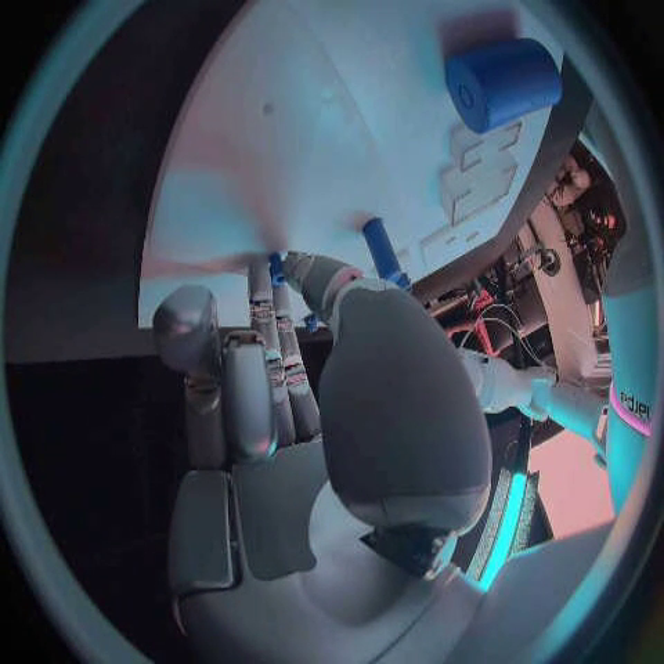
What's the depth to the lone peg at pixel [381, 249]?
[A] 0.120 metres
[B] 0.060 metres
[A] 0.120 metres

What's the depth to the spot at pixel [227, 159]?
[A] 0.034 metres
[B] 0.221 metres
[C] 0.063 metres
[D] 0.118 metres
[C] 0.063 metres

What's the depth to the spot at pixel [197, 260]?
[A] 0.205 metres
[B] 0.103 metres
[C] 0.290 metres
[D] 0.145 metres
[B] 0.103 metres

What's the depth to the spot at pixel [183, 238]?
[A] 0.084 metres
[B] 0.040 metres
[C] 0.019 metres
[A] 0.084 metres

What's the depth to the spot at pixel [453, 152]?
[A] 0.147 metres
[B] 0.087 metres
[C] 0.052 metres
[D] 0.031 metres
[B] 0.087 metres

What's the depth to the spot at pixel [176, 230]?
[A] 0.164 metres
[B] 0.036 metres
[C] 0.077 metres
[C] 0.077 metres

